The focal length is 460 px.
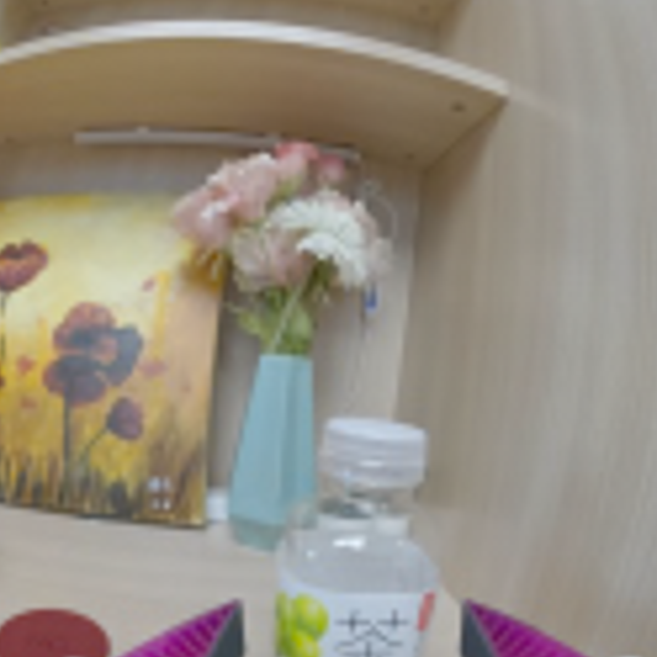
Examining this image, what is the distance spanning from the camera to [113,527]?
17.33 inches

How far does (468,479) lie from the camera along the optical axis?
38.7 cm

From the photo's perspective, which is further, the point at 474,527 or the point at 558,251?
the point at 474,527

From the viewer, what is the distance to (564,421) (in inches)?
10.74

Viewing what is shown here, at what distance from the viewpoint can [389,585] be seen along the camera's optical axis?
0.465ft

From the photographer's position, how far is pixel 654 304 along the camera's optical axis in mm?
206

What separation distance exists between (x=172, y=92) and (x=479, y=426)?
19.53 inches

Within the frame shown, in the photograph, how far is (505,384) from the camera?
1.170 ft

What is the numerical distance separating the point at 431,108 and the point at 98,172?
447 mm

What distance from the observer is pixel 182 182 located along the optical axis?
23.44 inches

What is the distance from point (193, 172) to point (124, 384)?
11.93 inches

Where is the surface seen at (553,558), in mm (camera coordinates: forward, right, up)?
(248, 148, -143)

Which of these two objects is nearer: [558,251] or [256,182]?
[558,251]

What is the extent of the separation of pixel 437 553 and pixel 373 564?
31.9 cm

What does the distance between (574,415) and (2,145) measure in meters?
0.81

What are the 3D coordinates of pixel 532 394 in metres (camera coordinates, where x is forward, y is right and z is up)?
(0.315, 0.149, -0.043)

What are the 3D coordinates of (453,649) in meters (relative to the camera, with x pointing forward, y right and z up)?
(0.278, 0.094, -0.236)

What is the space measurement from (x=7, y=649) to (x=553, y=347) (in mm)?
429

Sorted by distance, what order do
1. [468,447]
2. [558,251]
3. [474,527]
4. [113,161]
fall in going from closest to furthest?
[558,251]
[474,527]
[468,447]
[113,161]

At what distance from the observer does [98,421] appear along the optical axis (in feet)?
1.53

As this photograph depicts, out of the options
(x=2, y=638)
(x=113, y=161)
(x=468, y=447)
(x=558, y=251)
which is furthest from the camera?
(x=113, y=161)

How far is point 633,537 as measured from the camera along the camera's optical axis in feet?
0.61

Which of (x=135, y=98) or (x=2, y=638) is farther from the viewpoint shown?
(x=135, y=98)
